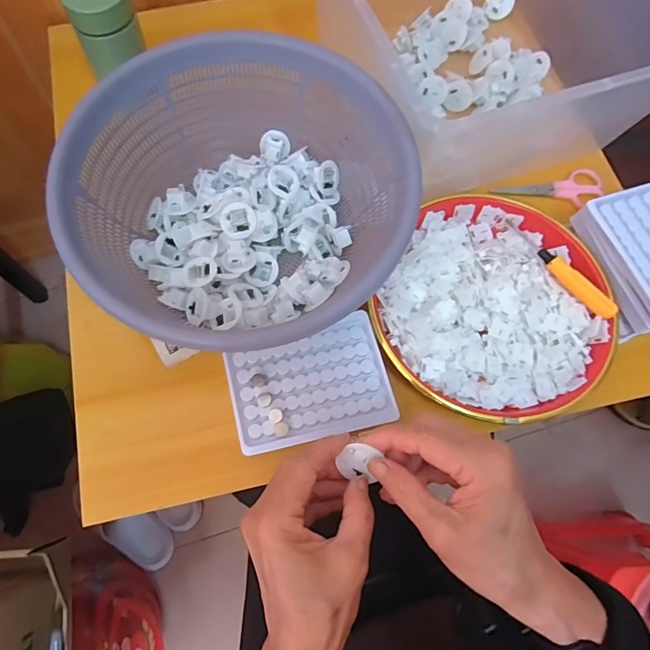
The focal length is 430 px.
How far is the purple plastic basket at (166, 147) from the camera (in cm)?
38.9
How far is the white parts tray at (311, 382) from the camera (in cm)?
36.5
